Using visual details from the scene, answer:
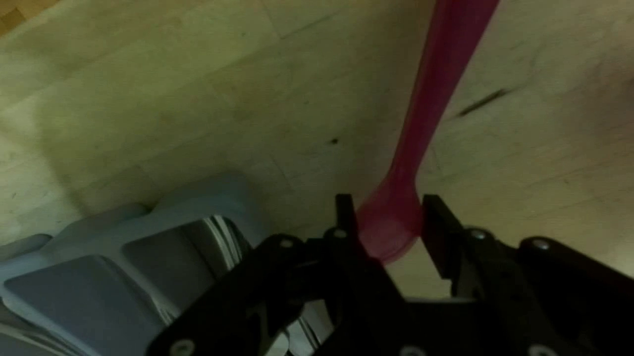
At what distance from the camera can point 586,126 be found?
0.166 metres

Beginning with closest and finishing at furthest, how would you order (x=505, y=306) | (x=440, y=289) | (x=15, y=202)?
(x=505, y=306), (x=15, y=202), (x=440, y=289)

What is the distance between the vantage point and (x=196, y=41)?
141 millimetres

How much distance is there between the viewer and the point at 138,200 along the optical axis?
0.188 meters

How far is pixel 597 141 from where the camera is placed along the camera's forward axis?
17.1 cm

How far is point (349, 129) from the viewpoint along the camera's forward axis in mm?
165

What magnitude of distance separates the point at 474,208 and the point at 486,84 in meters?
0.070

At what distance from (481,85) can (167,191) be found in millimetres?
156

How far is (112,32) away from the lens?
13.9cm

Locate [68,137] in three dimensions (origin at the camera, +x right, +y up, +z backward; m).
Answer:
(-0.114, 0.019, -0.165)

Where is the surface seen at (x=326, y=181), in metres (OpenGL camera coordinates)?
(0.004, -0.001, -0.182)

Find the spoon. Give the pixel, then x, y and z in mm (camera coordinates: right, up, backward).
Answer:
[429,113], at (41, 25, -135)

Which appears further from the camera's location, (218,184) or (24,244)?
(24,244)

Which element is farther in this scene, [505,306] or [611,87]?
[611,87]

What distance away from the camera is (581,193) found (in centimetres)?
18.9

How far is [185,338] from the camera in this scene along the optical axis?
8.1 cm

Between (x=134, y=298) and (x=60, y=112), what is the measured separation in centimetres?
11.9

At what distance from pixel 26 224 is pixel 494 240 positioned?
9.03 inches
